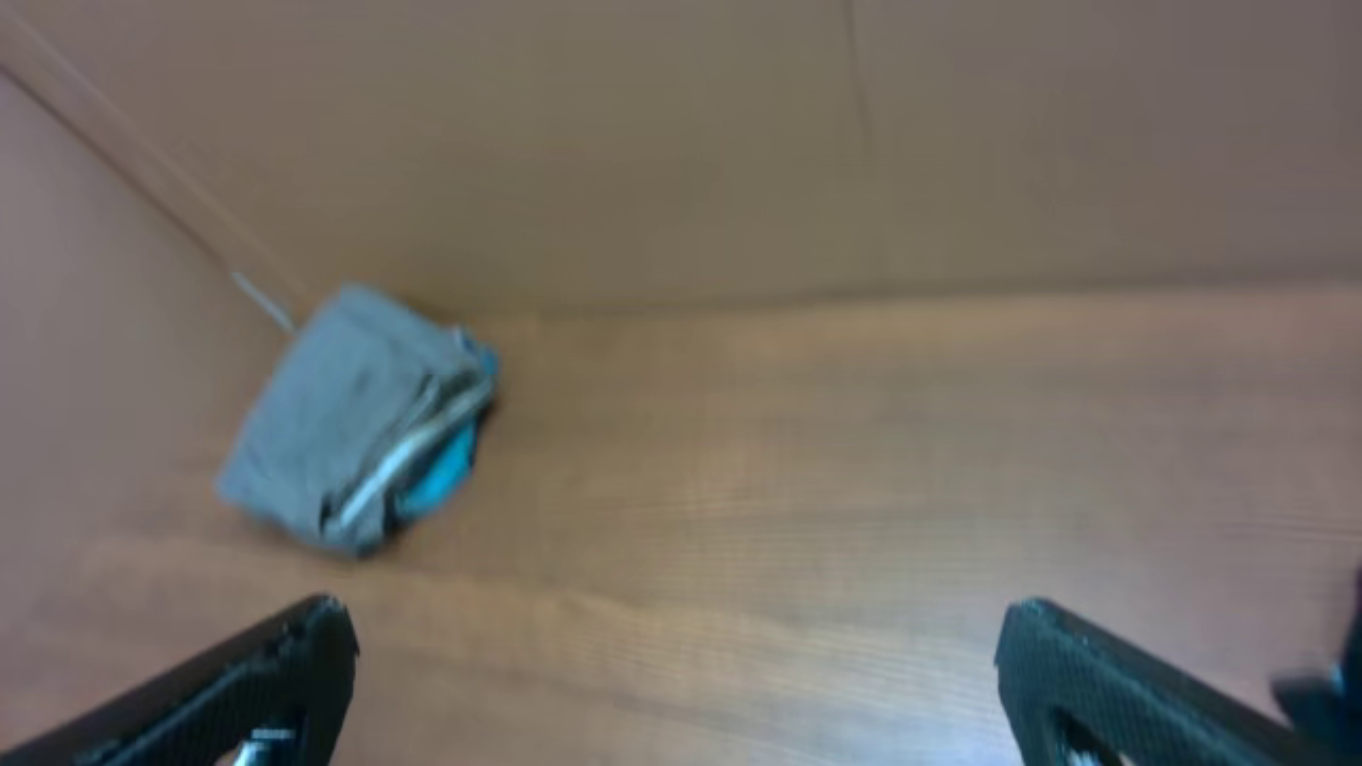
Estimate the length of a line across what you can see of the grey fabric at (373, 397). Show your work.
Physical size ≈ 26.7 cm
Opposite edges: (289, 530), (423, 320)
Apparent size = √((423 - 289)² + (530 - 320)²) = 249 px
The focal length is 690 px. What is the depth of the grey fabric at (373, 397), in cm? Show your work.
Distance from the camera = focal length × physical size / apparent size = 690 × 26.7 / 249 = 74.0 cm
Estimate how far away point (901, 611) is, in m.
0.517
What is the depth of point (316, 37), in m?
0.672
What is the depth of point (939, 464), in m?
0.593
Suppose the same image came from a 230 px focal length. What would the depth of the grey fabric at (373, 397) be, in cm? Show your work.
Distance from the camera = focal length × physical size / apparent size = 230 × 26.7 / 249 = 24.7 cm
